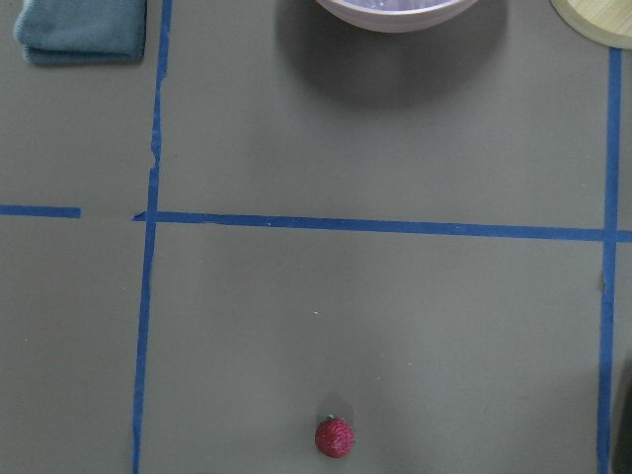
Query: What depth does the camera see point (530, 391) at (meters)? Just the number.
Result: 0.375
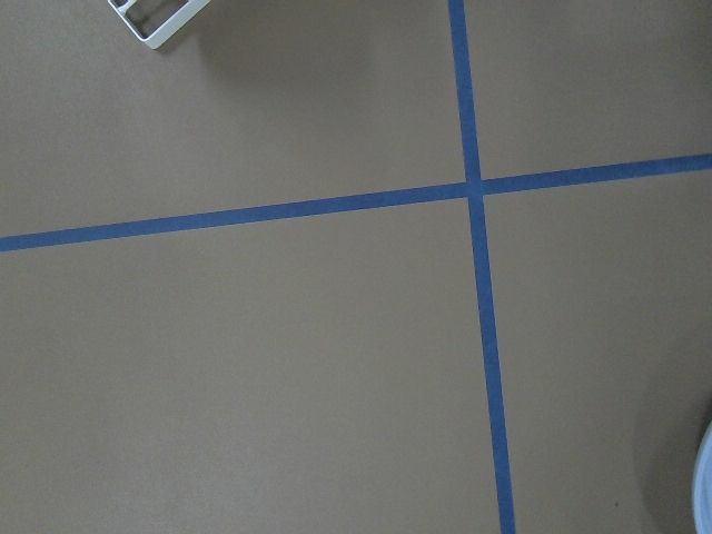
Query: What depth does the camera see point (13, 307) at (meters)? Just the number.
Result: 0.370
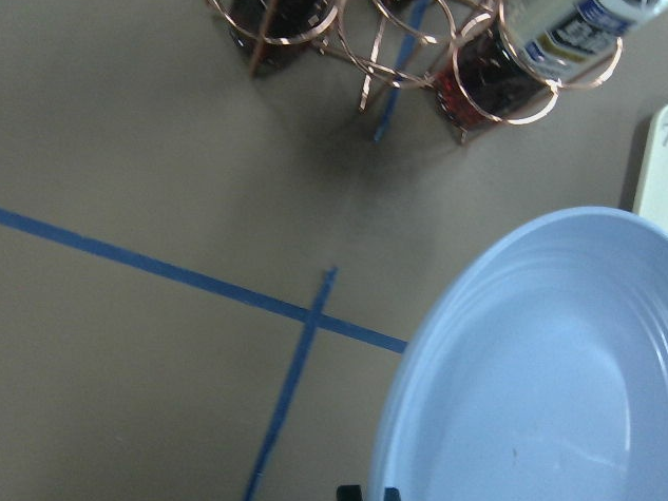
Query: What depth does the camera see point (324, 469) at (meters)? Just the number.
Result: 0.344
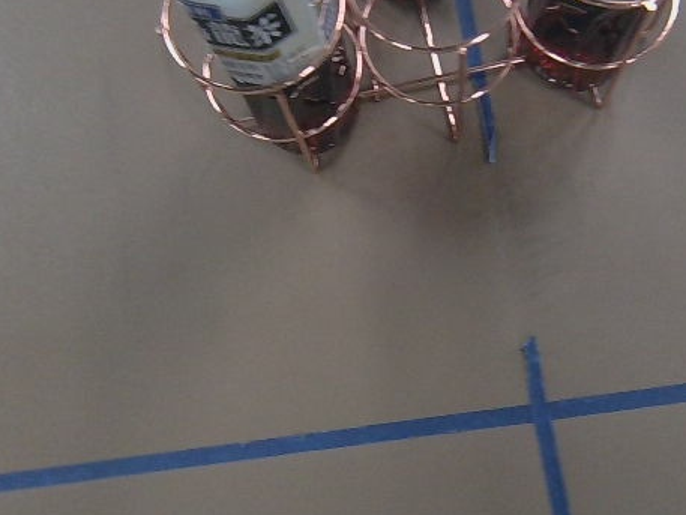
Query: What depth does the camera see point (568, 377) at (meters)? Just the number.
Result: 0.379
